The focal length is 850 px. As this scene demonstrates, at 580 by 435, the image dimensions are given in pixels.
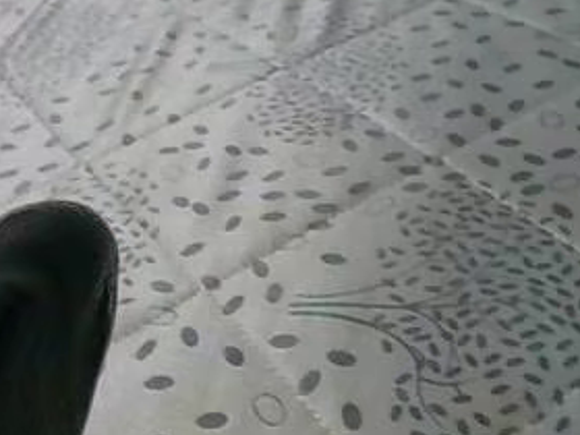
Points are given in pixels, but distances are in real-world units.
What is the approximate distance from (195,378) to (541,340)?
10.1 cm

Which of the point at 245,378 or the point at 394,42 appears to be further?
the point at 394,42

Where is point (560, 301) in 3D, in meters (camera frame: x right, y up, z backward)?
(0.080, -0.025, -0.246)

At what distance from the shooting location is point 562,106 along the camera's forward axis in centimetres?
32.0

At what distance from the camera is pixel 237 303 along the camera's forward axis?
0.881 feet

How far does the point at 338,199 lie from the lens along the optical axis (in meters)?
0.299

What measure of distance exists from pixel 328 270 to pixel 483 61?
0.448 ft

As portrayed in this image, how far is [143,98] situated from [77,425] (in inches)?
11.84

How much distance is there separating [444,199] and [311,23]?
0.156 meters

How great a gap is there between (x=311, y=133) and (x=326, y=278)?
84 mm

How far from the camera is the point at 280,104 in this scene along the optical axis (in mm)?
356

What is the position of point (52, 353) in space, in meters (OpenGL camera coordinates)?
(-0.022, -0.013, -0.081)

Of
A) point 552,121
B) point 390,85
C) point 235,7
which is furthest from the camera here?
point 235,7

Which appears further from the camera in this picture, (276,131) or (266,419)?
(276,131)

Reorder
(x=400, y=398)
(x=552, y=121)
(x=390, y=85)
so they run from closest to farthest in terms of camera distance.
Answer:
(x=400, y=398) < (x=552, y=121) < (x=390, y=85)

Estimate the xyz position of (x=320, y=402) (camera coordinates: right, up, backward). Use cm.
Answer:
(0.8, -5.2, -23.4)

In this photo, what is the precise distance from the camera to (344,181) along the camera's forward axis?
0.306 meters

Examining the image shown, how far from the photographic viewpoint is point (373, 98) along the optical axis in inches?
13.64

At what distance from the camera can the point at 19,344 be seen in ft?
0.239

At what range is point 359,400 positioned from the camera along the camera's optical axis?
0.762ft

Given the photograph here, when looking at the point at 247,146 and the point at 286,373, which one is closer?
the point at 286,373

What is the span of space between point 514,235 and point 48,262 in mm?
210

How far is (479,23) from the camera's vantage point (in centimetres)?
38.1
